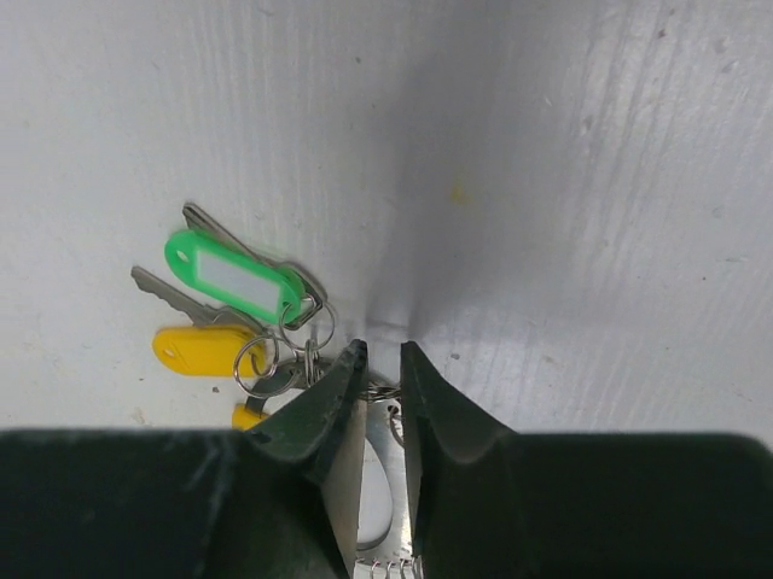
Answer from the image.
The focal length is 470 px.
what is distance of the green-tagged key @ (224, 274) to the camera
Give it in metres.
0.155
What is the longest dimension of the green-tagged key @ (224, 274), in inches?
1.9
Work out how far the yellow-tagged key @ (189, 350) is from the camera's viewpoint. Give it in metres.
0.177
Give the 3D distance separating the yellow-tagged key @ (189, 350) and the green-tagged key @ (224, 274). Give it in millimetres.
41
